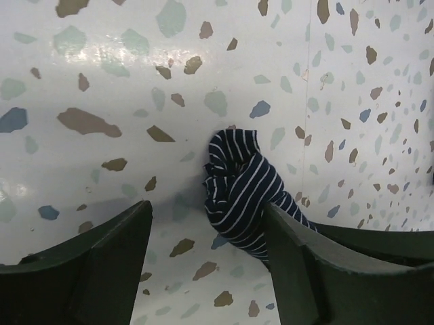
Is the underwear at pixel column 237, row 196 sitting left or right of the fingertips?
right
Give the along-axis distance from the fingertip plane to the underwear at pixel column 237, row 196. In m, please.
0.010 m
